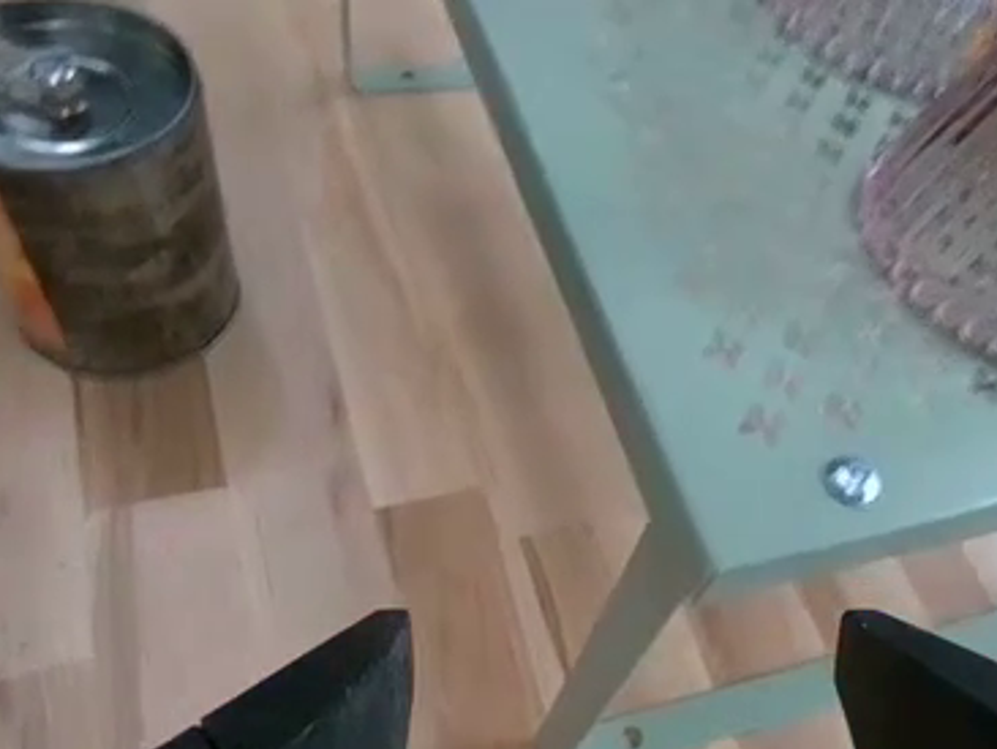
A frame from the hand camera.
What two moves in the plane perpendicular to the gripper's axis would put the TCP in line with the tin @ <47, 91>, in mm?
left 153 and up 75
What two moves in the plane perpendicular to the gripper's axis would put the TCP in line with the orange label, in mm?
left 175 and up 12
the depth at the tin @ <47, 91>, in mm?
242
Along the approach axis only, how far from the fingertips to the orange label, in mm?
180
